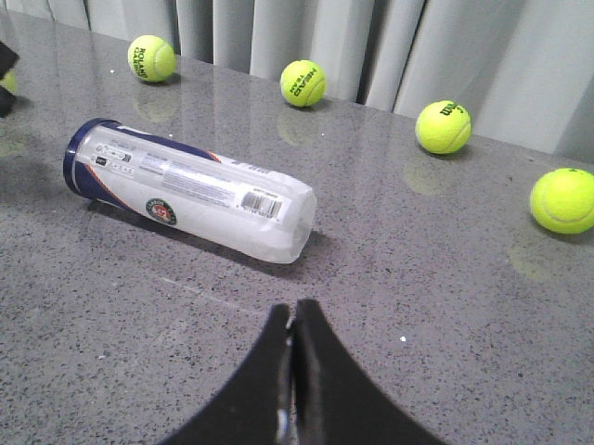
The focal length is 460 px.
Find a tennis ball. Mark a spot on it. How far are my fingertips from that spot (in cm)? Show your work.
Where the fingertips would meet: at (305, 337), depth ≈ 11.7 cm
Tennis ball: at (444, 127), depth ≈ 56.6 cm
Ahead = object depth - fingertip depth = 56.6 - 11.7 = 44.9 cm
Right of the fingertips ≈ 18.2 cm
Down from the fingertips ≈ -13.6 cm
Straight-line distance = √(ahead² + right² + down²) = √(44.9² + 18.2² + (-13.6)²) = 50.3 cm
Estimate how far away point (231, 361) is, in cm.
31.0
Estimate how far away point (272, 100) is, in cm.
69.1
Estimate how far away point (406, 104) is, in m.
0.692
